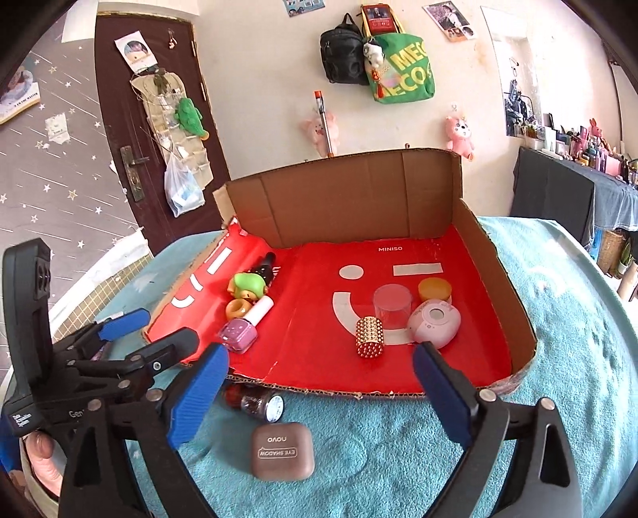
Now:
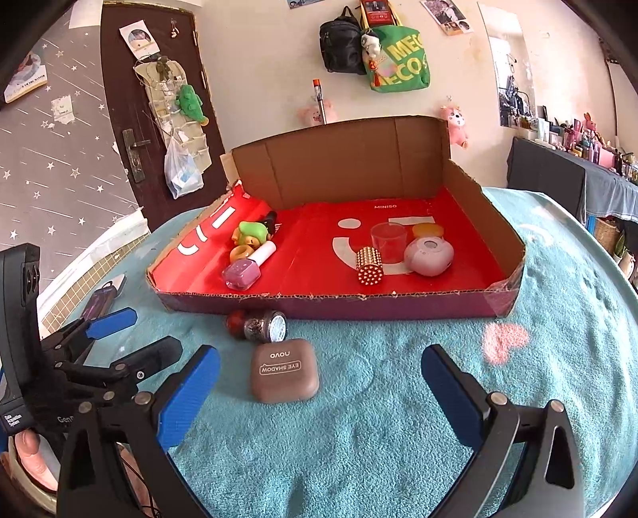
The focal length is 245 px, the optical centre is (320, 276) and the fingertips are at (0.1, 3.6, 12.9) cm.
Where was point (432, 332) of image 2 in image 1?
[429, 414]
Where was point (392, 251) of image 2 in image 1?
[395, 317]
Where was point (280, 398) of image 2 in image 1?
[278, 478]
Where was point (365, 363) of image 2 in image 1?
[360, 446]
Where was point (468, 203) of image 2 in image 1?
[479, 255]
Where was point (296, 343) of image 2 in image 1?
[293, 428]
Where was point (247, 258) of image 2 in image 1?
[243, 318]
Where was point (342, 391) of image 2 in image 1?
[336, 473]
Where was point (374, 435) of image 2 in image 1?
[363, 513]
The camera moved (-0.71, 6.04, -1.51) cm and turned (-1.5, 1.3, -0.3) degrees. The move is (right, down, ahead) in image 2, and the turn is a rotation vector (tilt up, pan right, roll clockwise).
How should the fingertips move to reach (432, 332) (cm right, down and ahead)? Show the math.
In image 1: (429, 414)
Lens distortion: too large to triangulate
Depth by eye ≈ 17.5 cm
Right of the camera ≈ 8.9 cm
Down from the camera ≈ 4.4 cm
From the fingertips = (right, down, depth) - fingertips = (8.9, 4.4, 17.5) - (0.1, 3.6, 12.9) = (8.8, 0.8, 4.6) cm
Between the fingers? no
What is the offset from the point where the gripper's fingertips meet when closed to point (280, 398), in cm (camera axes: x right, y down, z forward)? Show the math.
In image 1: (278, 478)
Lens distortion: too large to triangulate
Depth by eye ≈ 14.6 cm
Right of the camera ≈ -2.6 cm
Down from the camera ≈ 8.1 cm
From the fingertips = (right, down, depth) - fingertips = (-2.6, 8.1, 14.6) - (0.1, 3.6, 12.9) = (-2.7, 4.5, 1.7) cm
Between the fingers? no
